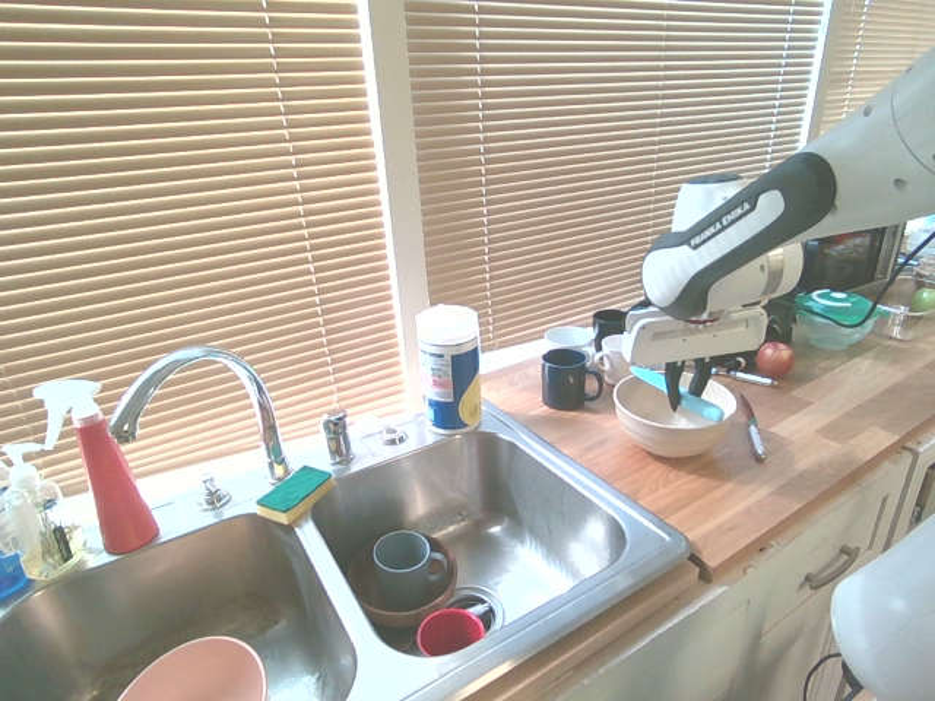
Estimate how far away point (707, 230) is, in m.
0.565
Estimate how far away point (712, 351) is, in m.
0.816
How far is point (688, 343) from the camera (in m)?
0.806
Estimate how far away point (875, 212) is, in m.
0.454
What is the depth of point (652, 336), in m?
0.797
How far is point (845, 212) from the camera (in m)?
0.462
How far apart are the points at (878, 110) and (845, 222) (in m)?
0.084
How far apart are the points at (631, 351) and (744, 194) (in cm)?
31.5
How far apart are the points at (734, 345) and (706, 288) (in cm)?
25.8
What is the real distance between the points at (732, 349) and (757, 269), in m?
0.222
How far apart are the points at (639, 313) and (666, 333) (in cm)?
4.9
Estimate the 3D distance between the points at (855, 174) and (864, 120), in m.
0.040
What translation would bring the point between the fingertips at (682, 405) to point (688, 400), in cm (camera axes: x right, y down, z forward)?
0.9, -0.7, 0.0
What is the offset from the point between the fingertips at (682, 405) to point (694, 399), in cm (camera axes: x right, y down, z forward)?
1.1, -1.0, -1.8
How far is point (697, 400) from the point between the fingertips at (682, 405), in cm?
2.4
